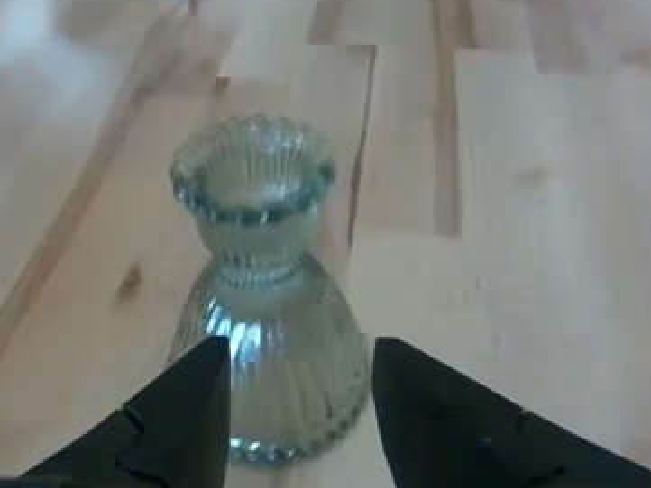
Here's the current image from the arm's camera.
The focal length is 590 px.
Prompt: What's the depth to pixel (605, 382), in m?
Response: About 0.205 m

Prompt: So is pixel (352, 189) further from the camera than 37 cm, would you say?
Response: No

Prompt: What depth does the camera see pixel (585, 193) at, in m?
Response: About 0.269 m

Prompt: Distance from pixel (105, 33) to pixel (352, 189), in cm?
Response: About 21.7 cm

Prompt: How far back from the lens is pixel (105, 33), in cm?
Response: About 36.9 cm

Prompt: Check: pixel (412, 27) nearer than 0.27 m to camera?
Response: No

